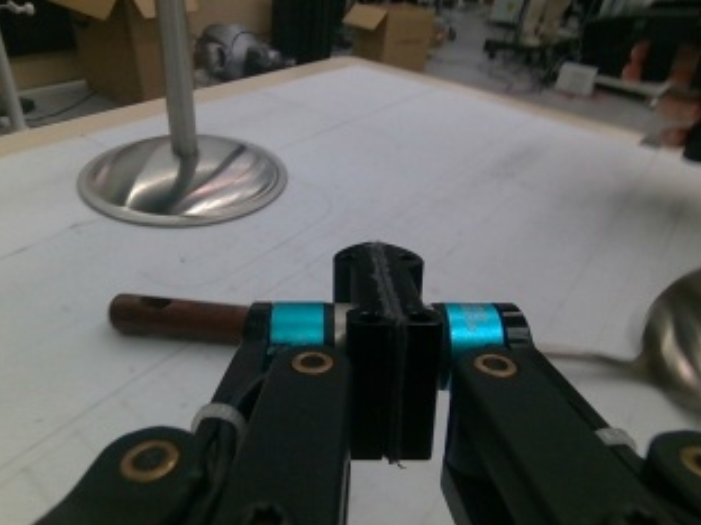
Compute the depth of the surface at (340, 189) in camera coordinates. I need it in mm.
365 mm
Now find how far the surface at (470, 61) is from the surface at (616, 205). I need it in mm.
3643 mm
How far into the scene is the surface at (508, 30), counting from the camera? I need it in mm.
4020 mm
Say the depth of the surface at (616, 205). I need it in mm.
392 mm
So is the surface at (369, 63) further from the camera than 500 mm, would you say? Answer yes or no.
yes
